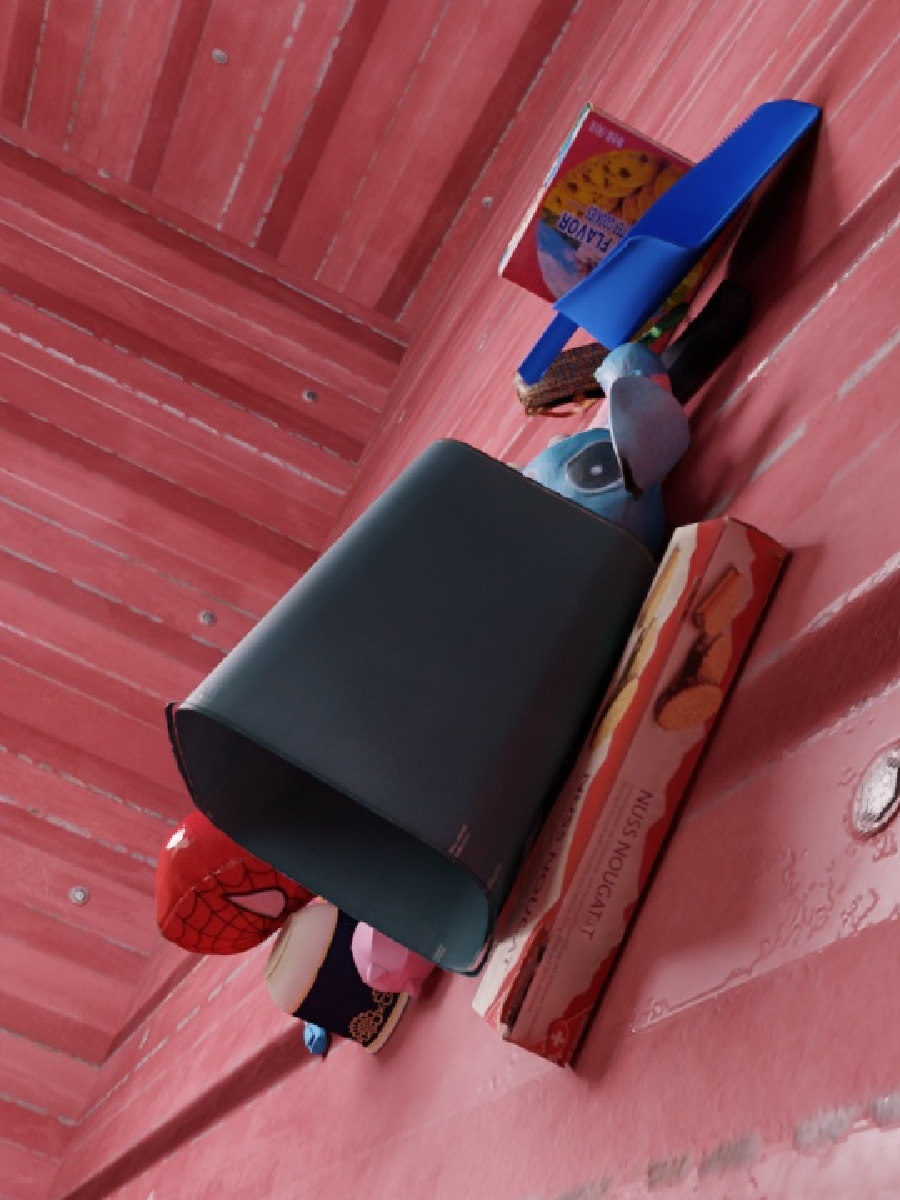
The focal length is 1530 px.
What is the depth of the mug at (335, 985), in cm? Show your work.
Opposite edges: (273, 939), (399, 1020)
Physical size ≈ 10.5 cm
Apparent size = √((399 - 273)² + (1020 - 939)²) = 150 px
Distance from the camera = focal length × physical size / apparent size = 1530 × 10.5 / 150 = 107.1 cm
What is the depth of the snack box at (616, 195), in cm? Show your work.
Opposite edges: (638, 131), (544, 304)
Physical size ≈ 15.2 cm
Apparent size = √((638 - 544)² + (304 - 131)²) = 197 px
Distance from the camera = focal length × physical size / apparent size = 1530 × 15.2 / 197 = 118.1 cm
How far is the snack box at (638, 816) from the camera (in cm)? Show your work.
Opposite edges: (743, 521), (517, 1046)
Physical size ≈ 28.4 cm
Apparent size = √((743 - 517)² + (1046 - 521)²) = 572 px
Distance from the camera = focal length × physical size / apparent size = 1530 × 28.4 / 572 = 76.0 cm
